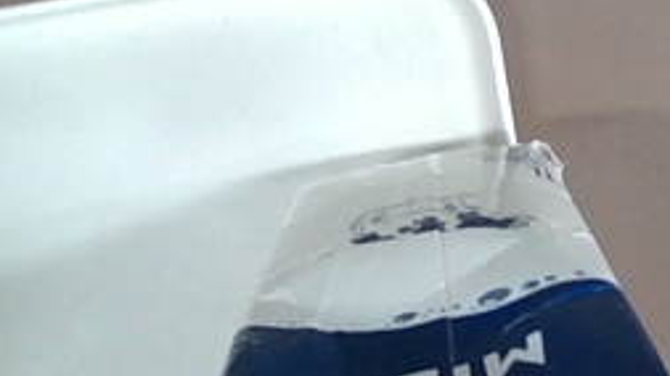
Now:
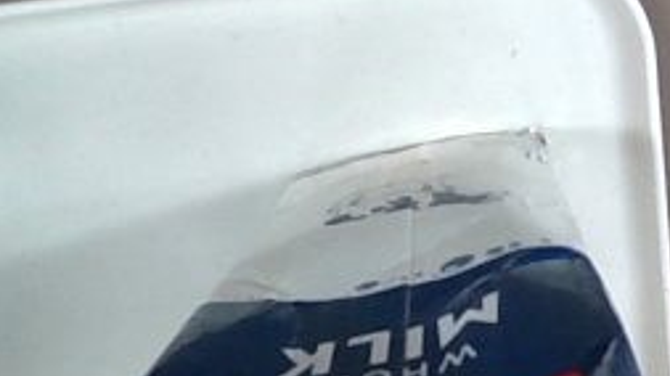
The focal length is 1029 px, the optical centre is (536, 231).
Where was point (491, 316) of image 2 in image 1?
moved
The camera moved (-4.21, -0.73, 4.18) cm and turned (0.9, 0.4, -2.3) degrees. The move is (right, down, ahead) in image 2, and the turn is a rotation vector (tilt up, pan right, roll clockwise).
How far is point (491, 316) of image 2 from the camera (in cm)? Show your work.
Match in image 1: it moved, so can't triangulate
Estimated depth: about 15.6 cm
